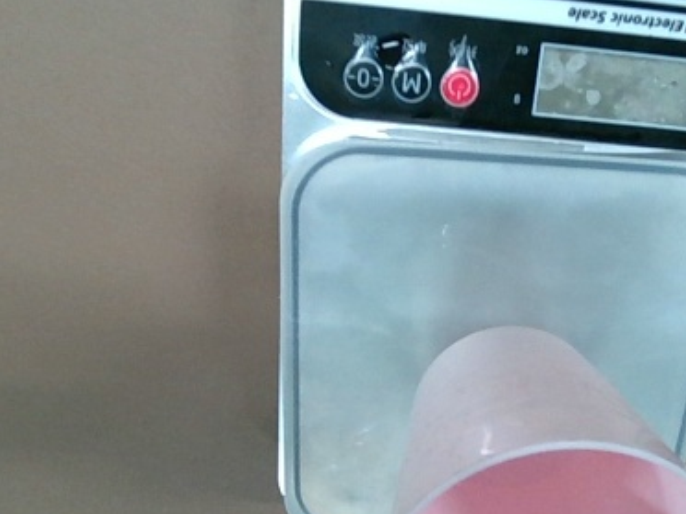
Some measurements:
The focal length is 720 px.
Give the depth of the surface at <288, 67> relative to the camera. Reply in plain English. It's roughly 0.221 m from the lens.
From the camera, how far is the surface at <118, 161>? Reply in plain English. Roughly 0.254 m from the viewpoint.
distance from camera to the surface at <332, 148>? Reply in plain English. Close to 0.216 m.
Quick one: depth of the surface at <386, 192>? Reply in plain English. Estimated at 0.218 m.
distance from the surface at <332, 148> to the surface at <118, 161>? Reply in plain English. Best guess: 0.081 m.
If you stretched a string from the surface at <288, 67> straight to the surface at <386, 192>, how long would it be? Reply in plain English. Approximately 0.047 m.
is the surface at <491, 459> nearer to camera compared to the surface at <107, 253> yes
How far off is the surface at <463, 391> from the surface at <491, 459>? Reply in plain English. Roughly 0.045 m.
